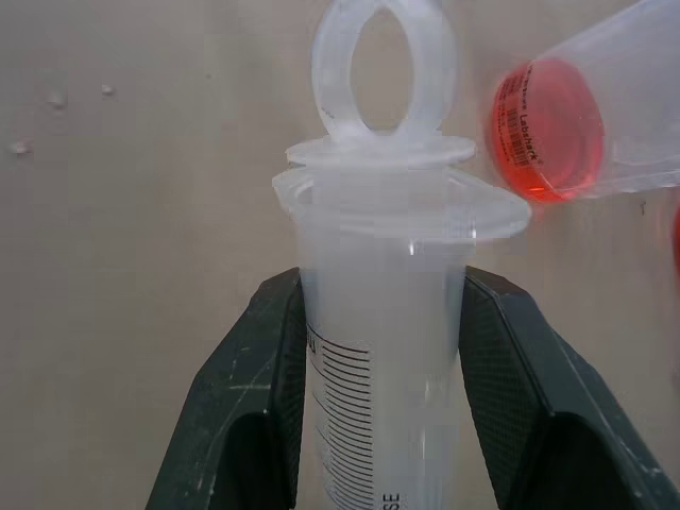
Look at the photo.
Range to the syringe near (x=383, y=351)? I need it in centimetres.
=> 8.4
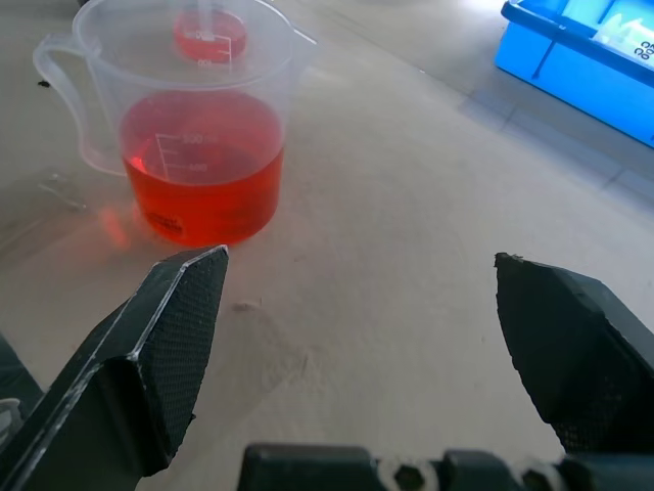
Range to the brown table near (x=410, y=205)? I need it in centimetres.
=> 25.9
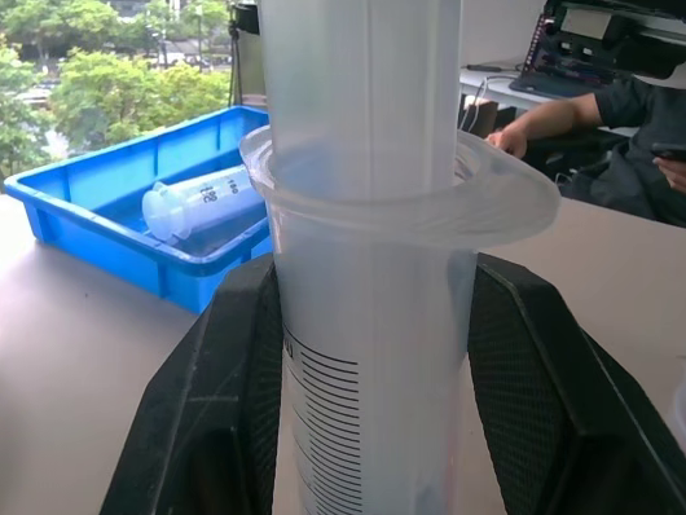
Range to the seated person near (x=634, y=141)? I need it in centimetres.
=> 101.6
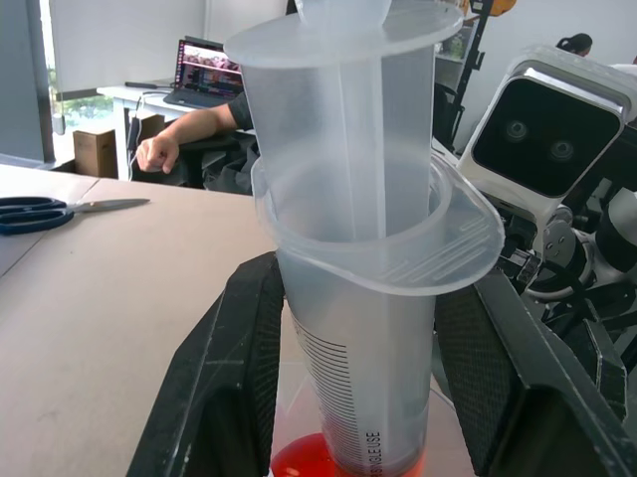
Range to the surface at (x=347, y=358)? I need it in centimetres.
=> 8.5
